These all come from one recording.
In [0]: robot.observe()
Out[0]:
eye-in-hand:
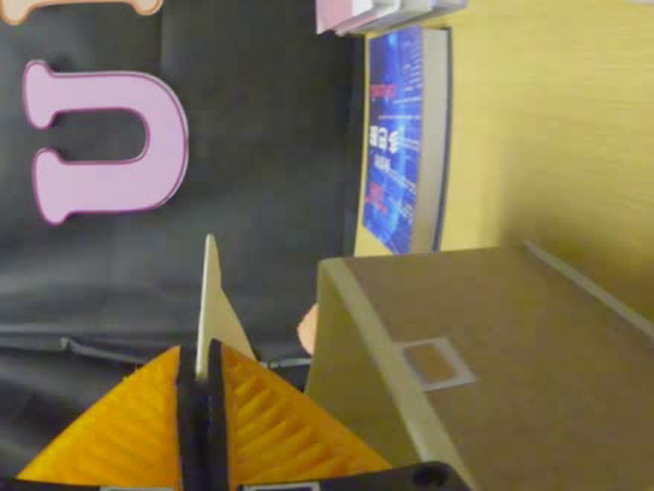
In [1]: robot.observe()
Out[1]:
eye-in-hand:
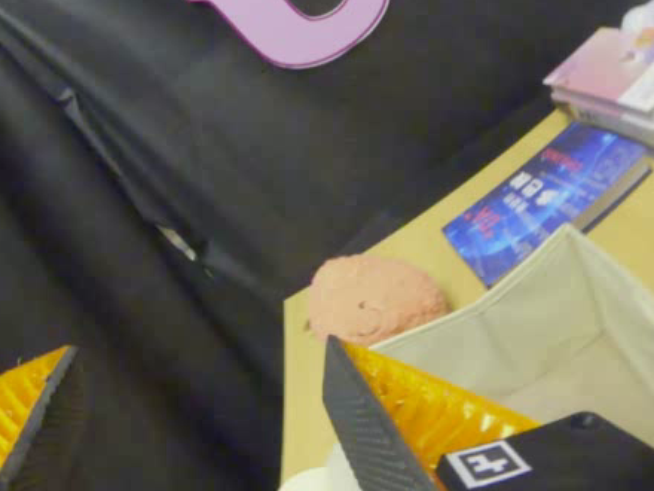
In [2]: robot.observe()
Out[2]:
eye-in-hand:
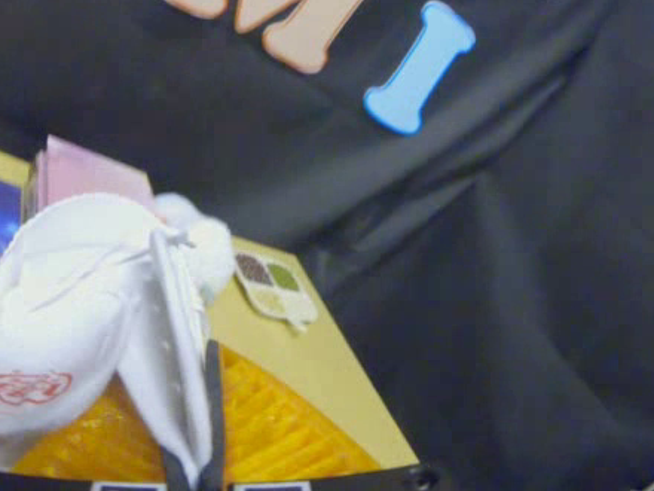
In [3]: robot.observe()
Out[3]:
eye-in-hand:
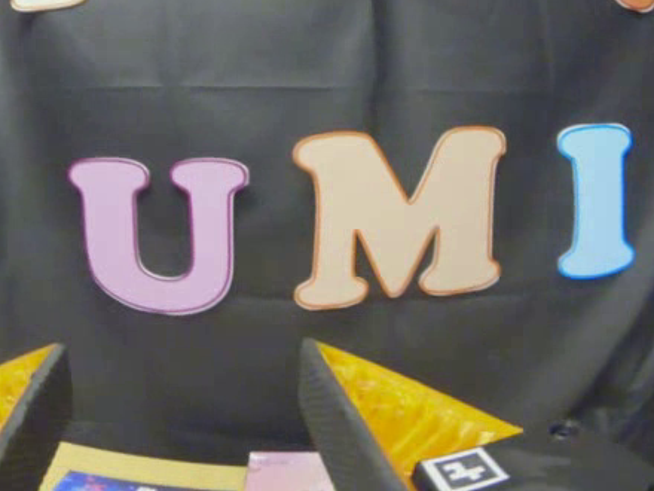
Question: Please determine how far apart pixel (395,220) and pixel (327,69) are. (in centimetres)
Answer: 30.2 centimetres.

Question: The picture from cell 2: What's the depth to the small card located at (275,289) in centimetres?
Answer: 78.4 centimetres.

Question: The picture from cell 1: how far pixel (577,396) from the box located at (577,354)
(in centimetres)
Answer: 4.6 centimetres.

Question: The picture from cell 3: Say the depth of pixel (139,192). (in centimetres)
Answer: 76.0 centimetres.

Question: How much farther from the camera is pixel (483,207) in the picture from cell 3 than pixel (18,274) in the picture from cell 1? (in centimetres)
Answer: 23.4 centimetres.

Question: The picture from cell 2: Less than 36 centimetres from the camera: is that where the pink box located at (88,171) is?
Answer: No.

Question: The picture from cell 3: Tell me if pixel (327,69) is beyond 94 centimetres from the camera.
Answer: No.

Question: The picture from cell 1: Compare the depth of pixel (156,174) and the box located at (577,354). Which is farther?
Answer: Pixel (156,174).

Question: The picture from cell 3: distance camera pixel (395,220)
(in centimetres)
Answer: 78.9 centimetres.

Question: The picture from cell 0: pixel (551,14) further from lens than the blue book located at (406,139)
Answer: No.

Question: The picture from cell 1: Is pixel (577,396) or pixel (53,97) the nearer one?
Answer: Pixel (577,396).

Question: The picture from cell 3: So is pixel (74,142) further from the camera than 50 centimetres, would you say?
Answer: Yes.

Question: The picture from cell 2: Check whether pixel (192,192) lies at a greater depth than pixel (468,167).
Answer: No.

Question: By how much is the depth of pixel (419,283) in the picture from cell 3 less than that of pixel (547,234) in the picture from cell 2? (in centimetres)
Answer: 25.4 centimetres.

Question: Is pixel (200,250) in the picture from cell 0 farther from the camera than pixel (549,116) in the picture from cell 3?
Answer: Yes.

